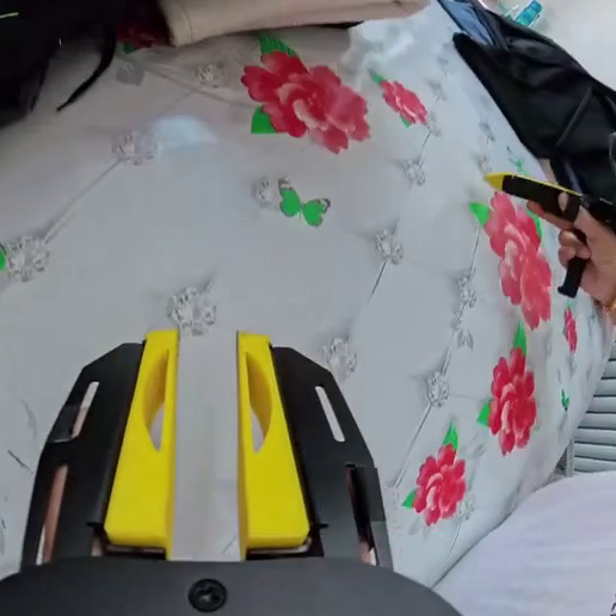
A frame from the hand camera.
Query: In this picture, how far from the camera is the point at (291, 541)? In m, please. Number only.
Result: 0.06
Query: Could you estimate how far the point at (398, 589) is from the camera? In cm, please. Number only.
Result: 5
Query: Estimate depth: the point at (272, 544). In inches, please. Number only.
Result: 2
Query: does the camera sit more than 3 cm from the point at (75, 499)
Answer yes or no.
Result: yes
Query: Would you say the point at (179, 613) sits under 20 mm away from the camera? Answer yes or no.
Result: no
